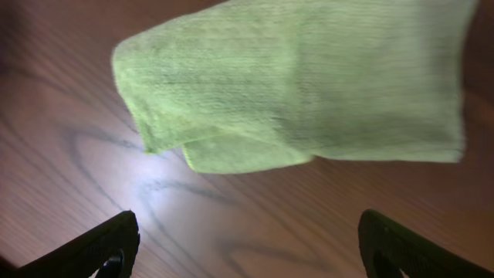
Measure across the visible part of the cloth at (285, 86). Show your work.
Physical size ≈ 30.0 cm
Endpoints: (117, 86), (459, 86)
Apparent size = 459 − 117 = 342 px
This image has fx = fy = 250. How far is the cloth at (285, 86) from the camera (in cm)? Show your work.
Depth = focal length × physical size / apparent size = 250 × 30.0 / 342 = 21.9 cm
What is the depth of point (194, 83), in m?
0.216
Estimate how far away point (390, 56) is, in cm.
21.3
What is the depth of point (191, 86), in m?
0.217
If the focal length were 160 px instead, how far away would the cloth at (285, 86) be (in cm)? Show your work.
Depth = focal length × physical size / apparent size = 160 × 30.0 / 342 = 14.0 cm
